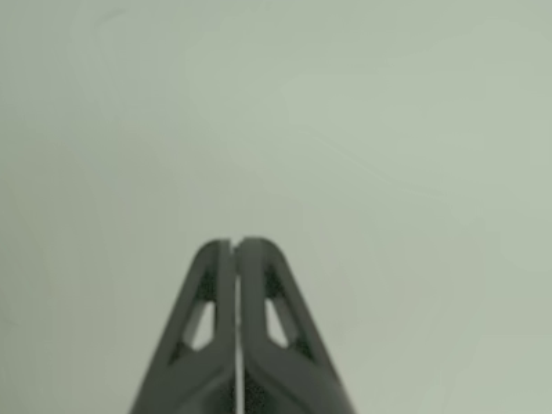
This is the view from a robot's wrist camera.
What distance separates pixel (267, 94) from the camera? Tell me briefly. Answer: The camera is separated from pixel (267, 94) by 66.3 centimetres.
Say the depth of pixel (54, 245). Tell me briefly. Answer: Pixel (54, 245) lies at roughly 74.7 centimetres from the camera.
Where along the depth axis is pixel (327, 165), counting from the camera? Tell me briefly. Answer: From the viewpoint of this photo, pixel (327, 165) is 70.6 centimetres away.
